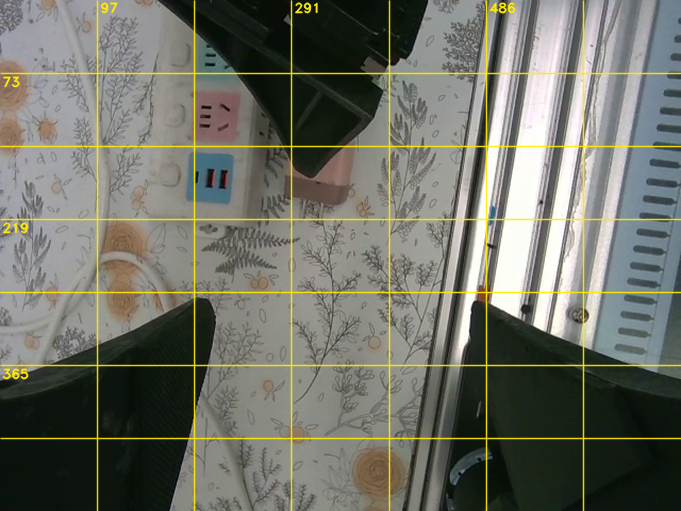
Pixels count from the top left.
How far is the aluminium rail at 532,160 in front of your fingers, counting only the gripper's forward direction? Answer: 0.149 metres
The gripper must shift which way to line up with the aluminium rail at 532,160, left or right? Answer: right
